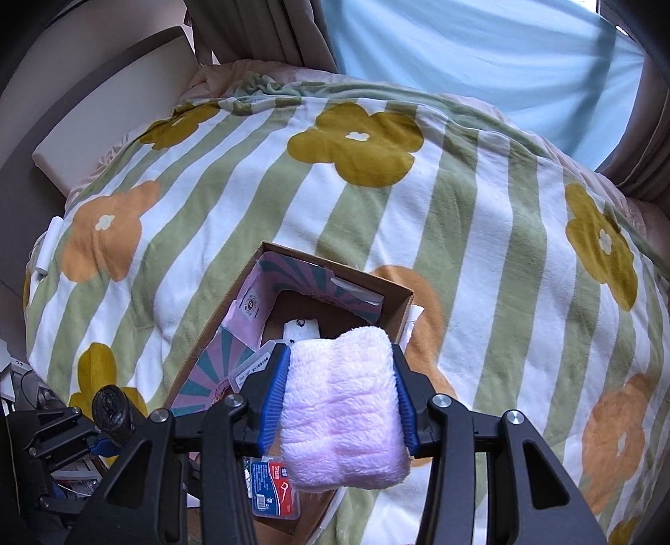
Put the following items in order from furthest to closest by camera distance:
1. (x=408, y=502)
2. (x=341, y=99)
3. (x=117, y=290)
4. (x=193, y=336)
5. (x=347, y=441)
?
(x=341, y=99)
(x=117, y=290)
(x=193, y=336)
(x=408, y=502)
(x=347, y=441)

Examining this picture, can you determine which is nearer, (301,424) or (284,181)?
(301,424)

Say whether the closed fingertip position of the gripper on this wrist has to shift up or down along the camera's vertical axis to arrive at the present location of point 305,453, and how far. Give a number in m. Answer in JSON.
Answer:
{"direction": "down", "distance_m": 0.028}

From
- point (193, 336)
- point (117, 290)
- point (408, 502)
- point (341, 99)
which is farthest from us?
point (341, 99)

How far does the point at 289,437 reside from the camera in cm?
8.9

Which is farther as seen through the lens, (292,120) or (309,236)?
(292,120)

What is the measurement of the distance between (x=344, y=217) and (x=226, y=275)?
0.192 metres

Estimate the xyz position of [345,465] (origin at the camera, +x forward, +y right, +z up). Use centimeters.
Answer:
(7.8, 0.4, -6.6)

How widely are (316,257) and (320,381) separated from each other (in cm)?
17.3

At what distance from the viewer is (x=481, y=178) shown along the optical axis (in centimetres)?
39.6

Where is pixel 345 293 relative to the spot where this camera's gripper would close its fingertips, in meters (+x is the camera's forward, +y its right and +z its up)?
(0.152, 0.010, 0.029)

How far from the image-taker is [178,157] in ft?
1.565

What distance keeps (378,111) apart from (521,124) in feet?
1.912

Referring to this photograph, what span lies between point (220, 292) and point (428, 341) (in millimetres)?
290

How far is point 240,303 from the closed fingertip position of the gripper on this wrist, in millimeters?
162

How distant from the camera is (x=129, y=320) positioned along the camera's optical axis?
0.340m

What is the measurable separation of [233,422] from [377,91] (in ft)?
2.259

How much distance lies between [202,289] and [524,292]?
0.479 metres

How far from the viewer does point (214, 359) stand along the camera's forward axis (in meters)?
0.239

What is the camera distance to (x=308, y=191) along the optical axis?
388mm

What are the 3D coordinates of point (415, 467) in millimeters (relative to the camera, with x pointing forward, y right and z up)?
(242, 96, -217)

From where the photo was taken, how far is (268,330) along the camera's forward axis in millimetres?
320

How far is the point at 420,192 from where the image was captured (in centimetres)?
37.2

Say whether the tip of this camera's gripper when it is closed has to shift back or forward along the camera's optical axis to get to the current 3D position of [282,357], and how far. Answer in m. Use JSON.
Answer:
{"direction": "back", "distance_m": 0.020}

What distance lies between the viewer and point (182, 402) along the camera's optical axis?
0.683 feet

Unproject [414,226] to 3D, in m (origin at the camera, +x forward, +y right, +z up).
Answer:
(0.366, 0.119, 0.090)

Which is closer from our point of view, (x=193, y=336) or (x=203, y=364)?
(x=203, y=364)
